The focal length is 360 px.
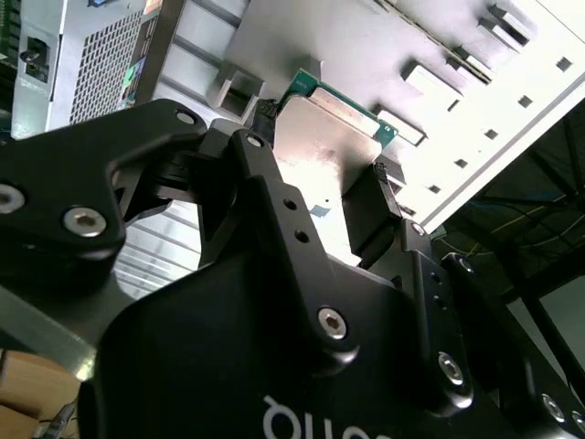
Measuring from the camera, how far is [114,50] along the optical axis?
9.33 inches

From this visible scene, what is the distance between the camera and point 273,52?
317 millimetres

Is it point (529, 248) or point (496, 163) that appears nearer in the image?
point (496, 163)

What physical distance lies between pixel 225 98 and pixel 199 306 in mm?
282

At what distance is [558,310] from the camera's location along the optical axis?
3.979 ft

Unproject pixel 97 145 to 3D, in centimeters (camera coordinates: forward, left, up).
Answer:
(7.9, 4.2, 1.6)

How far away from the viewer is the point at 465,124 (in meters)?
0.357

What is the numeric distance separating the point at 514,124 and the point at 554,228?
1.394m

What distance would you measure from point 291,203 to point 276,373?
43mm

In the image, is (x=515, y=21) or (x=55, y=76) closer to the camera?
(x=55, y=76)

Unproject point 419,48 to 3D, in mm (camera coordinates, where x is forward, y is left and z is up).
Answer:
(309, -111, 146)

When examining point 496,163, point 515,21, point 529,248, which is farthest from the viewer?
point 529,248

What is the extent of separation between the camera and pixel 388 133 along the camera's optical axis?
0.146 m

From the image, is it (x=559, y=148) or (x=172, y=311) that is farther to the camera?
(x=559, y=148)

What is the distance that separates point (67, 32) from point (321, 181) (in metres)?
0.135

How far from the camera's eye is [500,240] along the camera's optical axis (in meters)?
1.501

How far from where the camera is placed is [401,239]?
12.1 cm

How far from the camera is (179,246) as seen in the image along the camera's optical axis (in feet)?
1.571

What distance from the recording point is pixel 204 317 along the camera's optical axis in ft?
0.213

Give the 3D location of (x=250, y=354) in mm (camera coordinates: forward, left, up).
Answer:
(63, 7, -24)

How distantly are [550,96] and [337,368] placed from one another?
1.268 feet

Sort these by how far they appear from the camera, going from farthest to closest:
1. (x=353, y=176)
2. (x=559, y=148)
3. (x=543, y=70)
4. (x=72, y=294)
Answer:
(x=559, y=148)
(x=543, y=70)
(x=353, y=176)
(x=72, y=294)

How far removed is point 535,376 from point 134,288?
1.777ft
